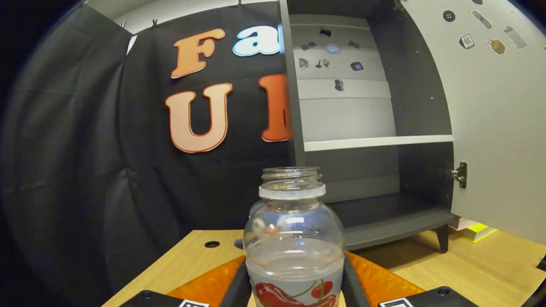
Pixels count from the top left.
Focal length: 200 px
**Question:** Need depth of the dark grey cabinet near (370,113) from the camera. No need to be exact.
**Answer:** 23in

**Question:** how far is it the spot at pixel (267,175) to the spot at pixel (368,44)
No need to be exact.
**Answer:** 31in

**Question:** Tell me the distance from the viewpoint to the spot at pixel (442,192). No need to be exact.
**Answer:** 14in

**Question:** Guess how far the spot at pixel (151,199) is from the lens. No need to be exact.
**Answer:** 31in

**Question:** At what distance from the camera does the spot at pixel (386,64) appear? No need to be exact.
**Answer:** 22in

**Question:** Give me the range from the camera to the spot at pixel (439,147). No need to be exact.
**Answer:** 14in

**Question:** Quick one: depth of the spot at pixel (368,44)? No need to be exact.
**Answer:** 24in

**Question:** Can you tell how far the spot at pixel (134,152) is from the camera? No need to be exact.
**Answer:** 30in

